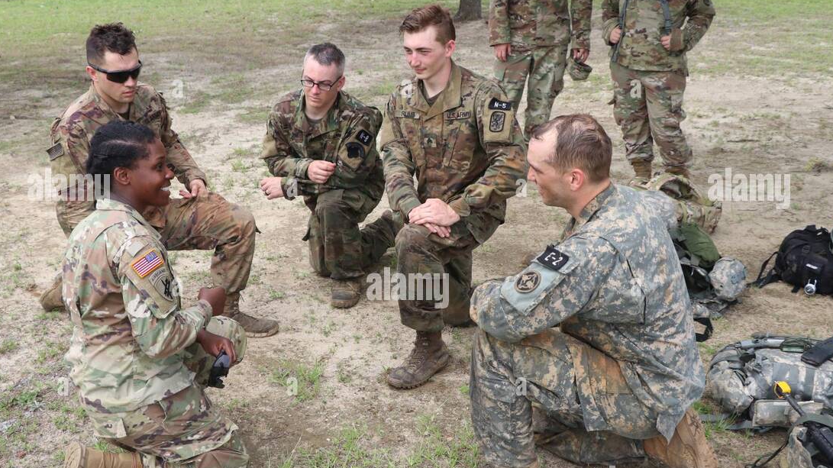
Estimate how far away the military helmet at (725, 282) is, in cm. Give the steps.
Opposite edges: (727, 256), (727, 302)
True size: about 30.3 cm
Size in pixels = 302 - 256 = 46 px
Focal length: about 810 px
Depth = focal length * true size / size in pixels = 810 * 30.3 / 46 = 533.5 cm
